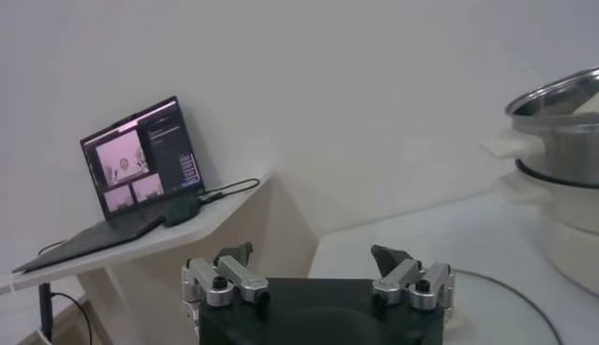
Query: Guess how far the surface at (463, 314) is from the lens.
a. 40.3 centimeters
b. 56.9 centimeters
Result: a.
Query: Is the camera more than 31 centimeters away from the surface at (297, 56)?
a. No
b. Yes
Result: b.
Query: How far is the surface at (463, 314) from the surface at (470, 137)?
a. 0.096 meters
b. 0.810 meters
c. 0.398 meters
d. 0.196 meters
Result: c.
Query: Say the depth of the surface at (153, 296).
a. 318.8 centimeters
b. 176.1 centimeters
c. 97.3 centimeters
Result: c.
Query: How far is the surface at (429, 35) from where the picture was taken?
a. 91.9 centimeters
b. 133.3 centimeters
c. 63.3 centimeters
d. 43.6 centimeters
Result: c.
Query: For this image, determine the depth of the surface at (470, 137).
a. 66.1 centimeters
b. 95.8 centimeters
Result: a.
